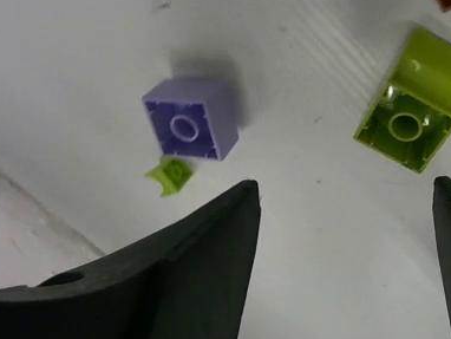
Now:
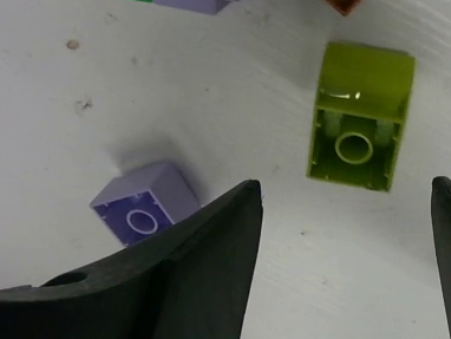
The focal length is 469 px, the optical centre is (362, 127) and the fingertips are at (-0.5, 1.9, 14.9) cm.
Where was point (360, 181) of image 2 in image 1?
[399, 156]
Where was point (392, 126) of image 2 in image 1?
[444, 119]
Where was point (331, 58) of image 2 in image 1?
[414, 44]
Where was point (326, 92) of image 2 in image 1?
[400, 72]
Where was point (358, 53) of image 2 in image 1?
[439, 47]
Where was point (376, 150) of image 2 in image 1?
[422, 134]
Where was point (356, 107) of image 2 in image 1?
[421, 93]
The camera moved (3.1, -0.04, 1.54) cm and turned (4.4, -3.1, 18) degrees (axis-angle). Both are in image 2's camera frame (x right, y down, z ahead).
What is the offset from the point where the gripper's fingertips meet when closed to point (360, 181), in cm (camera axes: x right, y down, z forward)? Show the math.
In image 1: (399, 156)
Lens distortion: small
Without the rotation = (399, 156) rotated by (-4.4, 3.1, -18) degrees = (438, 175)
Shift in x = 438 − 360 = 78 px
Pixels from centre = 438 − 362 = 76 px
Depth = (focal length × move right − pixels from centre × move ahead) / shift = (469 × 3.1 − 76 × 1.54) / 78 = (1453.9 − 117.04) / 78 = 1336.86 / 78 = 17.1 cm
Right of the camera = (x − centre x) × depth / focal length = (360 − 362) × 17.1 / 469 = -0.1 cm
Down from the camera = (y − centre y) × depth / focal length = (181 − 127) × 17.1 / 469 = 2.0 cm
Offset = (right, down, depth) − fingertips = (-0.1, 2.0, 17.1) − (-0.5, 1.9, 14.9) = (0.4, 0.1, 2.2) cm
Would closing now pinch that exact spot? maybe
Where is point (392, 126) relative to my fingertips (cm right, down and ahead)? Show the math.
In image 1: (444, 119)
Lens distortion: small
Without the rotation = (444, 119) rotated by (-4.4, 3.1, -18) degrees = (469, 125)
Shift in x = 469 − 392 = 77 px
Pixels from centre = 469 − 362 = 107 px
Depth = (focal length × move right − pixels from centre × move ahead) / shift = (469 × 3.1 − 107 × 1.54) / 77 = (1453.9 − 164.78) / 77 = 1289.12 / 77 = 16.7 cm
Right of the camera = (x − centre x) × depth / focal length = (392 − 362) × 16.7 / 469 = 1.1 cm
Down from the camera = (y − centre y) × depth / focal length = (126 − 127) × 16.7 / 469 = 0.0 cm
Offset = (right, down, depth) − fingertips = (1.1, 0.0, 16.7) − (-0.5, 1.9, 14.9) = (1.6, -1.9, 1.8) cm
Would closing now pinch that exact spot? no
